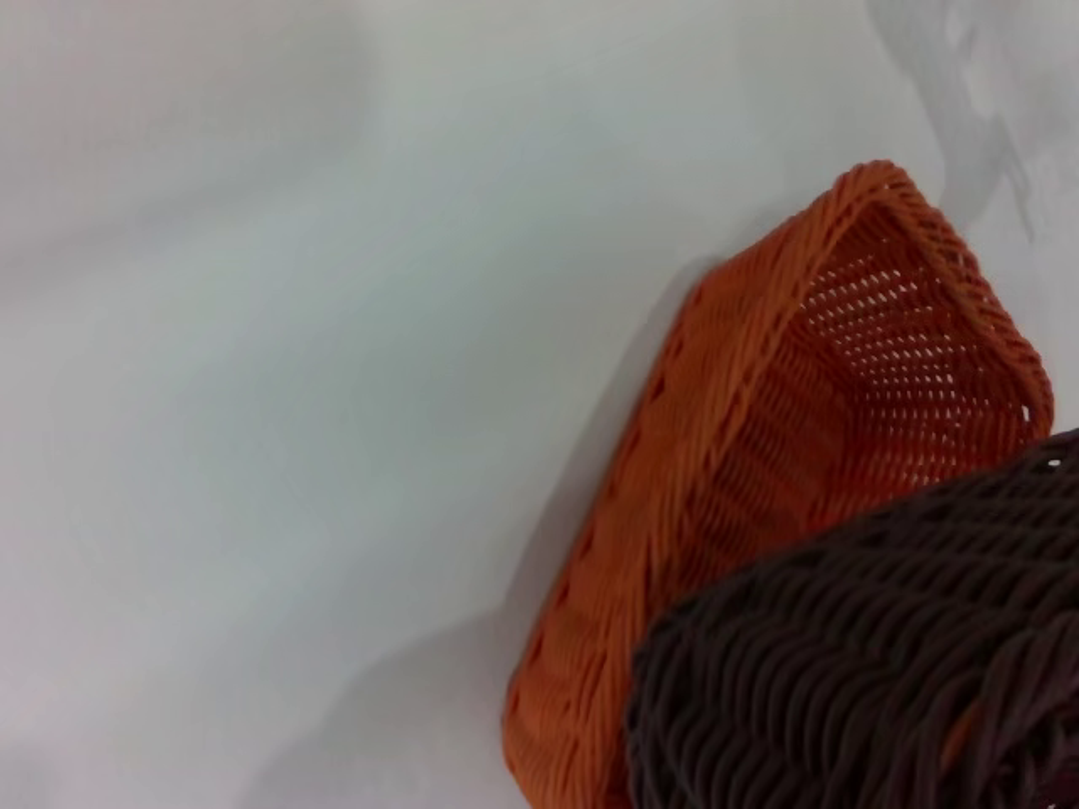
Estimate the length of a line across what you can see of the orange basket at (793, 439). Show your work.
Actual span ≈ 25.7 cm
Edges: (511, 681), (976, 266)
Span in the image = √((976 − 511)² + (681 − 266)²) = 623 px
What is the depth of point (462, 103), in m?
0.37
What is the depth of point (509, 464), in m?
0.40
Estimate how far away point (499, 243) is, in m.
0.39
